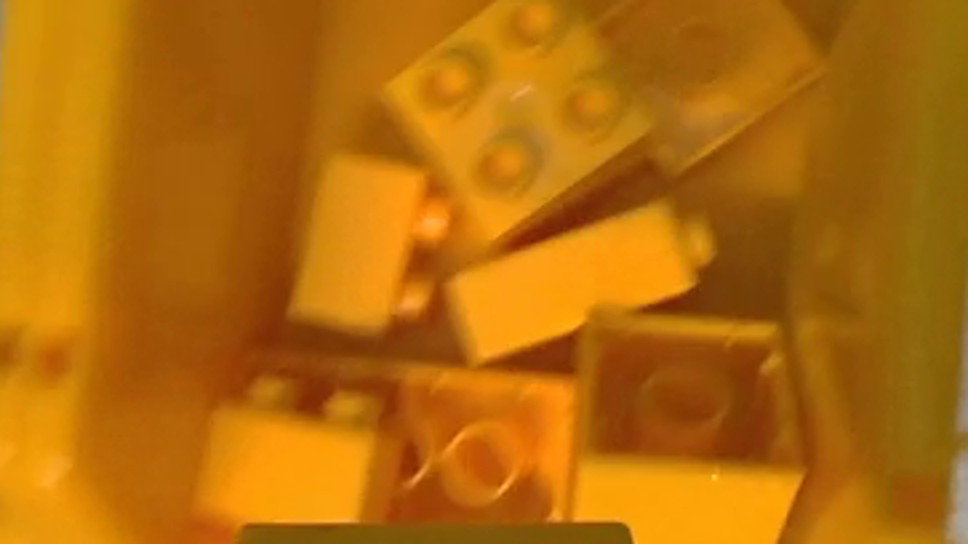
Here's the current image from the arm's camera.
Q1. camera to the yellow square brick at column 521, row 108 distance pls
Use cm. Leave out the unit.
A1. 16.6

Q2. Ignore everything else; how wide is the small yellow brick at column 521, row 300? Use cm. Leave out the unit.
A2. 1.3

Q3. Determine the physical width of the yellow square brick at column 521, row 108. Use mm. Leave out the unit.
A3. 33

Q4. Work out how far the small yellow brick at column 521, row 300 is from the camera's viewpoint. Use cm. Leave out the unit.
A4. 17.5

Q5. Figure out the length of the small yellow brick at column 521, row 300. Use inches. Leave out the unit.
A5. 1.7

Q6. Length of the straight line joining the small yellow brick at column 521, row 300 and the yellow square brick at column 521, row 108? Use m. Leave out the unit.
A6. 0.031

